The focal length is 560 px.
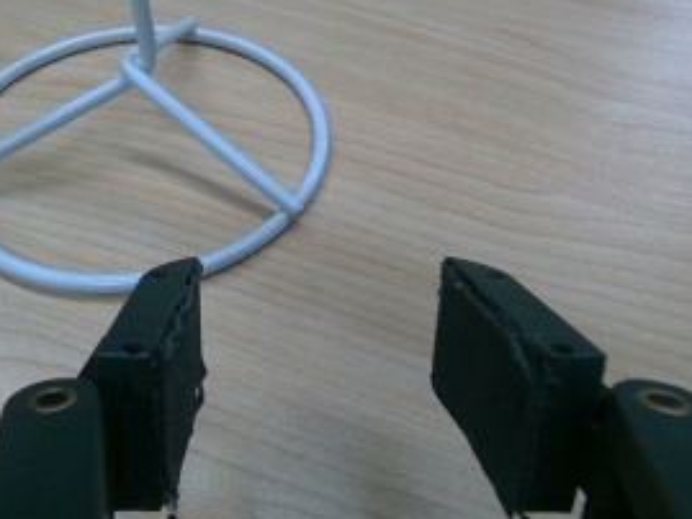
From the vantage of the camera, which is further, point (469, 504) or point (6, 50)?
point (6, 50)

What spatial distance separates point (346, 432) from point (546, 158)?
124mm

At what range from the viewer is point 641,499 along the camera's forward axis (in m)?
0.059

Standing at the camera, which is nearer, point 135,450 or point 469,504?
point 135,450

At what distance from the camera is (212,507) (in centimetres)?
12.2

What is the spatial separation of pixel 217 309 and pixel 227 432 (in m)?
0.036

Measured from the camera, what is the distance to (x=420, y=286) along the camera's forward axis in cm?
16.5

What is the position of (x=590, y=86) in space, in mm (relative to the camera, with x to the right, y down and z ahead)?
(94, -68, 233)

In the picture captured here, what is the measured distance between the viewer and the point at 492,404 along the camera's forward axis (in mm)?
83

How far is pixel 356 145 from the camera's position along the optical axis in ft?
0.657

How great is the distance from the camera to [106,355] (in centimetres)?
6.7

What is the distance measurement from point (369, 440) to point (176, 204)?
0.095 metres

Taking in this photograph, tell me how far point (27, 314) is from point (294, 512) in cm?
9.0

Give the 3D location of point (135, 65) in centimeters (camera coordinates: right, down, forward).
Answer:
(-6.6, -6.1, 16.9)

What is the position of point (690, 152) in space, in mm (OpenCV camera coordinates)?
(120, -37, 213)

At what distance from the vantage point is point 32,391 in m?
0.064

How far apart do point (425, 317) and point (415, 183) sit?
5.2cm

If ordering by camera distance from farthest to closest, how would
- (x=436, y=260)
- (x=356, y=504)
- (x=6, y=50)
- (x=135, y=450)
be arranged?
1. (x=6, y=50)
2. (x=436, y=260)
3. (x=356, y=504)
4. (x=135, y=450)

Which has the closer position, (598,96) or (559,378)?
(559,378)

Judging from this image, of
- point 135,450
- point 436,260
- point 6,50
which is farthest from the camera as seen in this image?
point 6,50

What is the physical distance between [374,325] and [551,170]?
0.296 feet

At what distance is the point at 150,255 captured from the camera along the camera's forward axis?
0.162 metres

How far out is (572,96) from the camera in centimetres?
22.8
